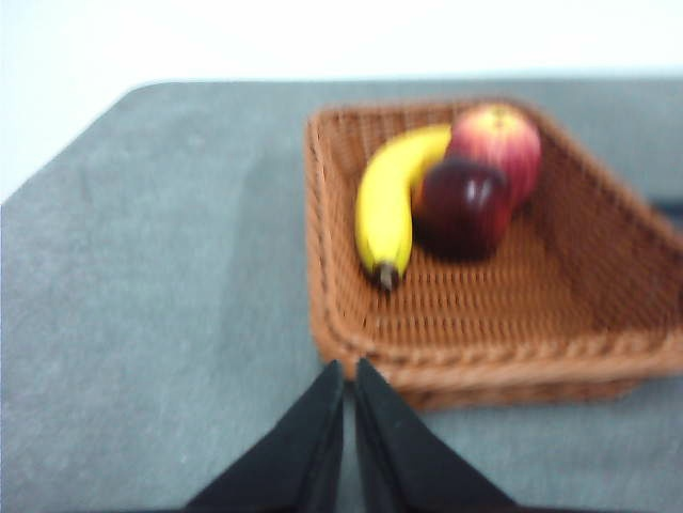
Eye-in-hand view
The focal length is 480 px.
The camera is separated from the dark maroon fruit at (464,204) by 291 mm.
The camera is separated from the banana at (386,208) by 305 mm.
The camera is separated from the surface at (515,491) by 210 mm.
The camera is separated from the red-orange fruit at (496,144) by 328 mm.
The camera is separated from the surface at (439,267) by 321 mm.
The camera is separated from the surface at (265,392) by 252 mm.
